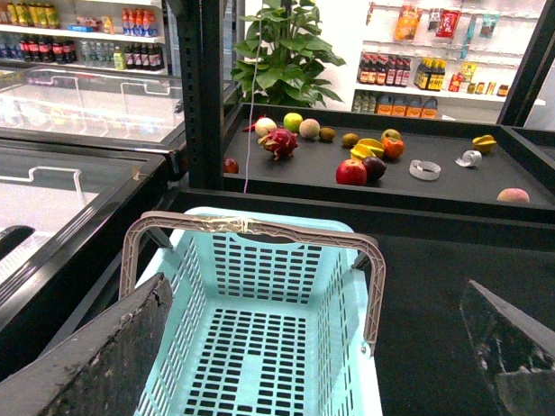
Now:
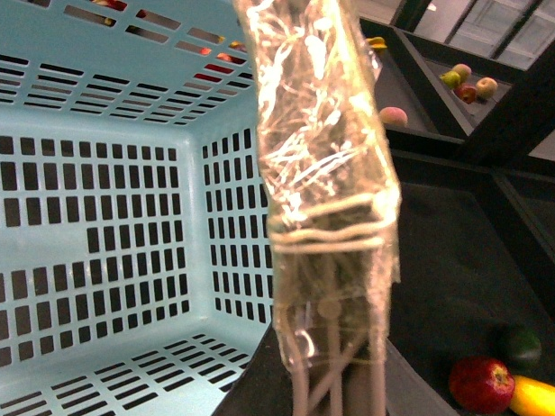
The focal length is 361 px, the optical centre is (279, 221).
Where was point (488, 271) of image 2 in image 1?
out of view
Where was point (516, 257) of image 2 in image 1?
out of view
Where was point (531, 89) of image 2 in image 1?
out of view
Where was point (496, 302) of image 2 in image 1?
out of view
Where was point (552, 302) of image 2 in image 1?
out of view
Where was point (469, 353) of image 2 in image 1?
out of view
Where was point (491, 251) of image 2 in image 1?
out of view
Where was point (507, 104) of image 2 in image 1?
out of view
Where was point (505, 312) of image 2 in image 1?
out of view
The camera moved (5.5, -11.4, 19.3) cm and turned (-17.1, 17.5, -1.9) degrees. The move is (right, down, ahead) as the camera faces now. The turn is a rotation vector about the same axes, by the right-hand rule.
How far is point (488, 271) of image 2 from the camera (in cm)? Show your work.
Same point in image 1: out of view, so can't triangulate
Estimated depth ≈ 78.7 cm
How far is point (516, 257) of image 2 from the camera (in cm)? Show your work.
Same point in image 1: out of view, so can't triangulate
Estimated depth ≈ 83.2 cm
